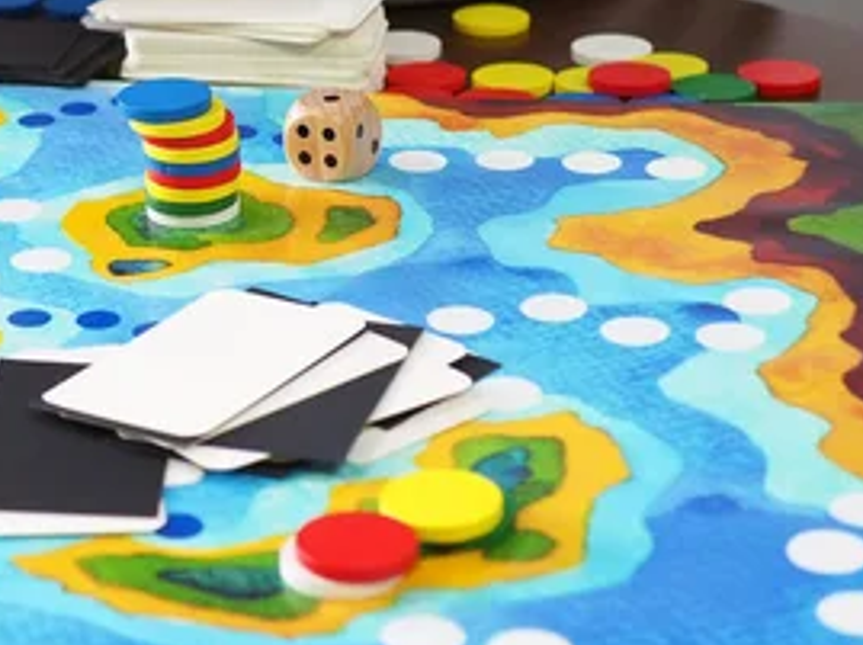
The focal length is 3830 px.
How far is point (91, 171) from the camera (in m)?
1.112
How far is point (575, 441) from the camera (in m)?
0.922
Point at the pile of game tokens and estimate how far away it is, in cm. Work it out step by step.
Position in the image: (184, 155)
Edge pixels: (162, 78), (210, 229)
Size in the image = sqrt((210 - 162)**2 + (229 - 78)**2) = 158 px
Real size ~ 4.4 cm
Distance = focal length * real size / size in the image = 3830 * 4.4 / 158 = 106.7 cm
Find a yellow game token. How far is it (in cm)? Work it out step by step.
Position in the image: (444, 505)
Edge pixels: (380, 498), (505, 511)
Size in the image = sqrt((505 - 380)**2 + (511 - 498)**2) = 126 px
Real size ~ 2.9 cm
Distance = focal length * real size / size in the image = 3830 * 2.9 / 126 = 88.2 cm
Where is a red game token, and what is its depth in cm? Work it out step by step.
Position in the image: (357, 547)
Edge pixels: (293, 547), (418, 550)
Size in the image = sqrt((418 - 293)**2 + (550 - 547)**2) = 125 px
Real size ~ 2.8 cm
Distance = focal length * real size / size in the image = 3830 * 2.8 / 125 = 85.8 cm
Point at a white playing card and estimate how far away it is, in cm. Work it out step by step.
Position in the image: (203, 364)
Edge pixels: (56, 409), (354, 319)
Size in the image = sqrt((354 - 56)**2 + (409 - 319)**2) = 311 px
Real size ~ 7.8 cm
Distance = focal length * real size / size in the image = 3830 * 7.8 / 311 = 96.1 cm
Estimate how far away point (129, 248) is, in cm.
105.3
